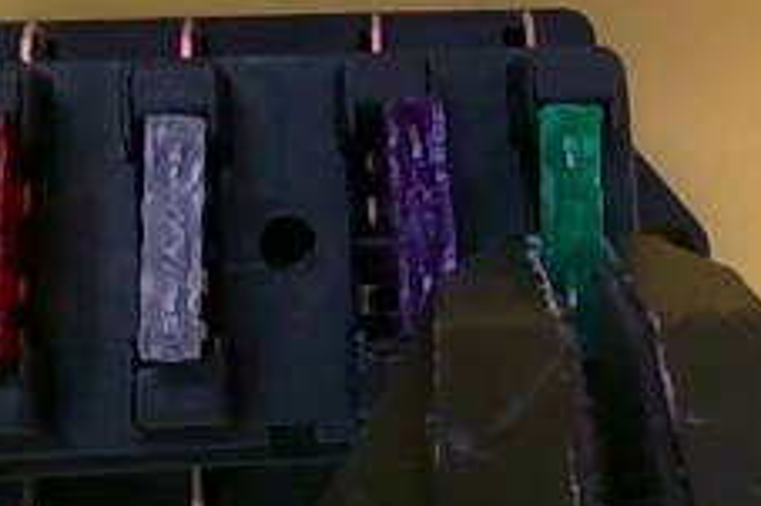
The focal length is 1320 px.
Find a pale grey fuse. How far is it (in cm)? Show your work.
Pixel: (179, 239)
Opposite edges: (172, 115), (172, 363)
Size in pixels = 363 - 115 = 248 px
Real size ~ 2.2 cm
Distance from the camera = focal length * real size / size in pixels = 1320 * 2.2 / 248 = 11.7 cm
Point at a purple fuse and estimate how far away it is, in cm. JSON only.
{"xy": [417, 212], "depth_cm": 11.5}
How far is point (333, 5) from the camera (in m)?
0.14
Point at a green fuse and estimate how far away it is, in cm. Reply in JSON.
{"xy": [568, 169], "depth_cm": 11.1}
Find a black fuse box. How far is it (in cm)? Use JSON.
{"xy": [266, 279], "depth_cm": 11.7}
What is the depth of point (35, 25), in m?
0.13
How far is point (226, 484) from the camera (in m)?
0.12
